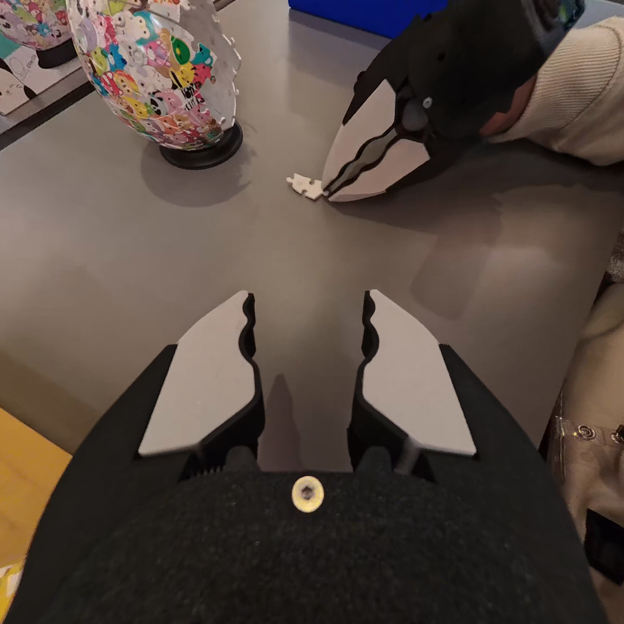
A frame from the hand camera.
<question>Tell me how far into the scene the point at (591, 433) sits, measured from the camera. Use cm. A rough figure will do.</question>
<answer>19</answer>
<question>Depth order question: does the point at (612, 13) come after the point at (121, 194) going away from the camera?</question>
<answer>Yes</answer>
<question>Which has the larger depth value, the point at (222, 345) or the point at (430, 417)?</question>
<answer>point at (222, 345)</answer>
